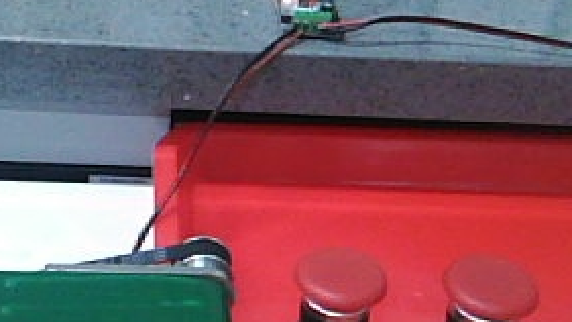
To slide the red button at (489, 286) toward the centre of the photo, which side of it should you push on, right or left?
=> right
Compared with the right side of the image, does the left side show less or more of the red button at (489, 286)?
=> less
